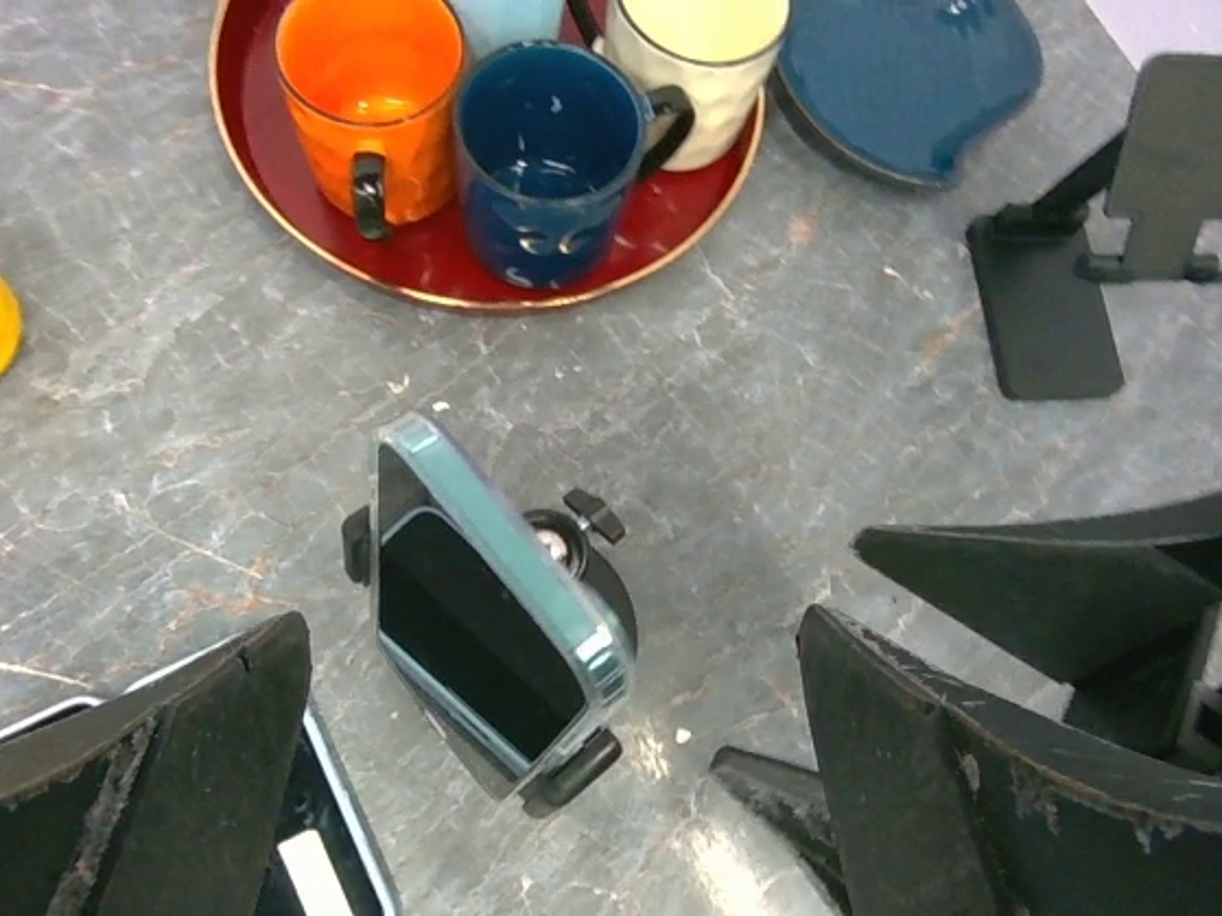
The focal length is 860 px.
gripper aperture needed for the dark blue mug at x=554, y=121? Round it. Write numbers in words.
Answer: nine centimetres
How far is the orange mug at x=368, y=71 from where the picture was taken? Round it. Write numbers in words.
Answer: forty-four centimetres
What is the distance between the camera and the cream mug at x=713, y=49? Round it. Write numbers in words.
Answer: forty centimetres
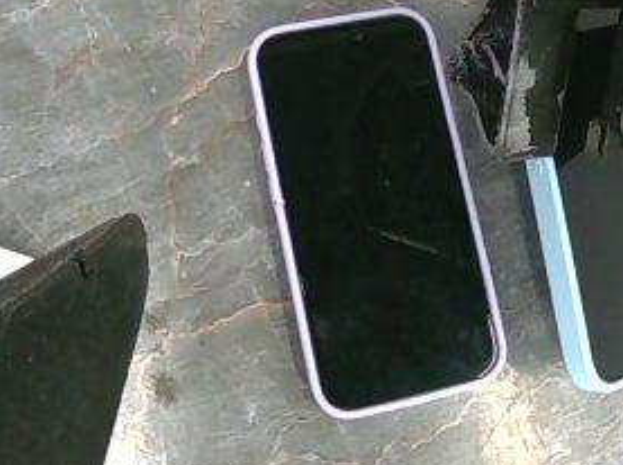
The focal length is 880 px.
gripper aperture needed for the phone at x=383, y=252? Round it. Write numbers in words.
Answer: seven centimetres
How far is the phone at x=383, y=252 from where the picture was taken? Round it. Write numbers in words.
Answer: thirty-three centimetres
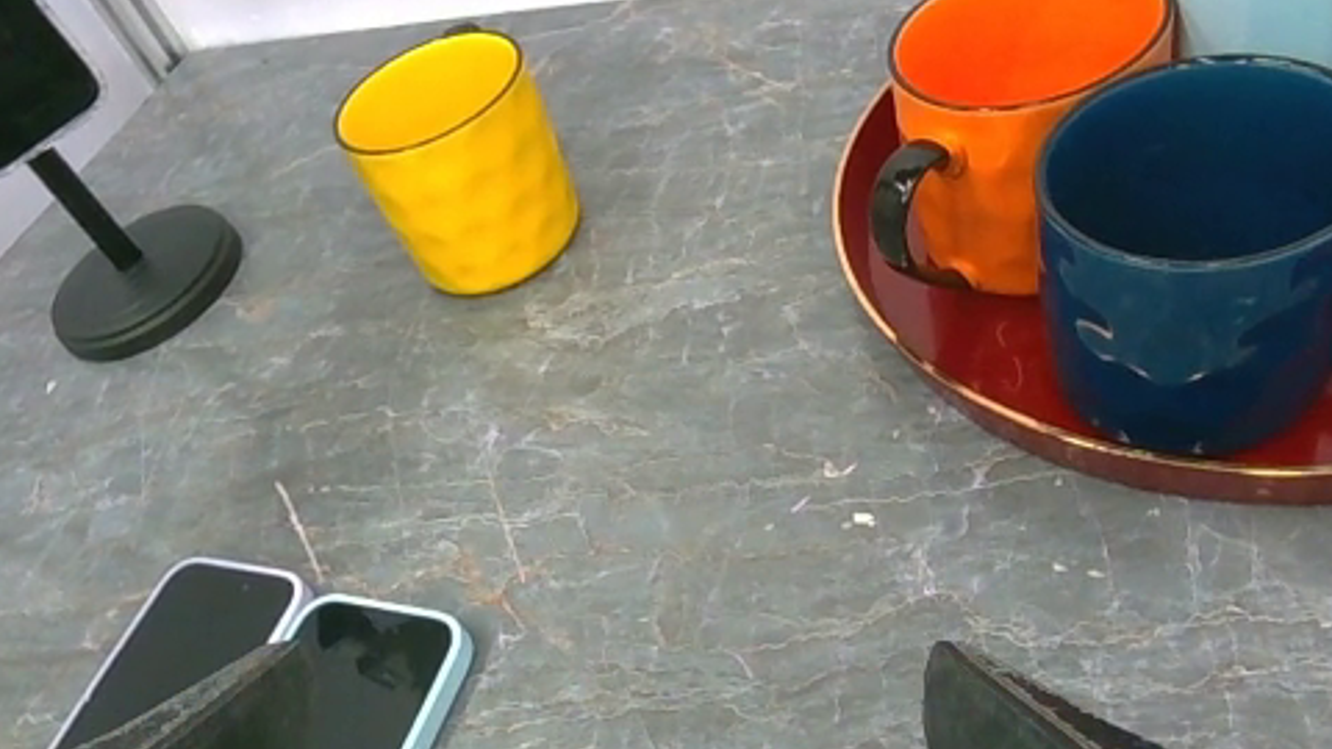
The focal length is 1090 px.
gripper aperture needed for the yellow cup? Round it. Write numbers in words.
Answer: eight centimetres
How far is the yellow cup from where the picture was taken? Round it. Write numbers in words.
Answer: forty-three centimetres
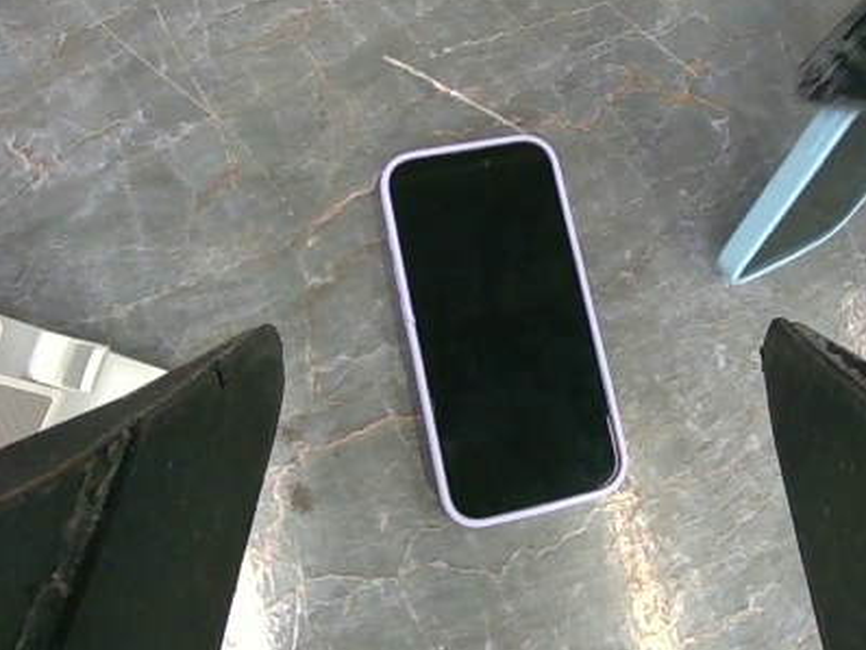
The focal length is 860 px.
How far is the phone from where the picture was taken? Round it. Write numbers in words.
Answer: thirty-four centimetres
